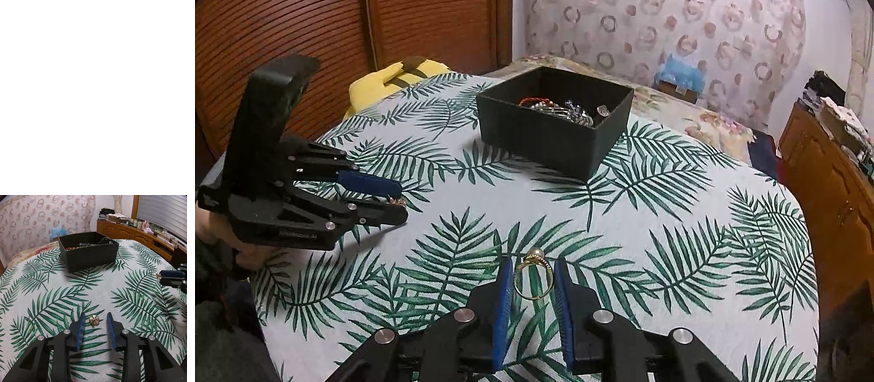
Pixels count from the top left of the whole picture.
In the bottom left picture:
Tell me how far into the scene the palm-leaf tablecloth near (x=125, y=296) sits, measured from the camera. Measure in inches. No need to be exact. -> 6
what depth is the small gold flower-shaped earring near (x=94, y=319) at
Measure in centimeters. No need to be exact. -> 13
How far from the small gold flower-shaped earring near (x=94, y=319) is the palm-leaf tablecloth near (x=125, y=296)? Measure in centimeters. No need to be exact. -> 7
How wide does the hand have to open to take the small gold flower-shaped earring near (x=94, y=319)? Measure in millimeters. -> 15
